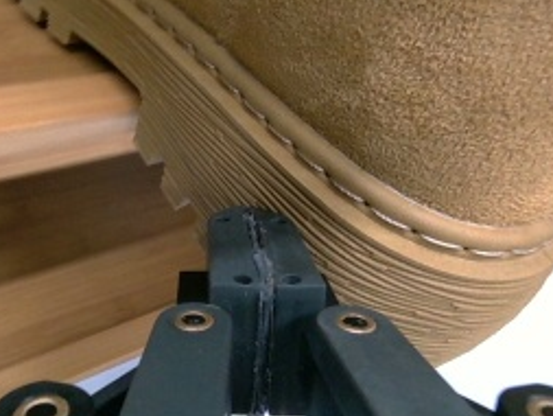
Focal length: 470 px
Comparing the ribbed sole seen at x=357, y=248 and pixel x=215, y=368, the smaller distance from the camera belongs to pixel x=215, y=368.
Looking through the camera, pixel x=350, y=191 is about 10.9 centimeters away.
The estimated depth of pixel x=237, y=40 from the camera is 12.8 centimeters.
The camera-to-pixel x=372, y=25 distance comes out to 10.8 centimeters.
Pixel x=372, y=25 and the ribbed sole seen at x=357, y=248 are 4.8 centimeters apart.
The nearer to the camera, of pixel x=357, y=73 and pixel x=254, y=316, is pixel x=254, y=316.
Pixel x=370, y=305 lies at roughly 11.0 centimeters from the camera.
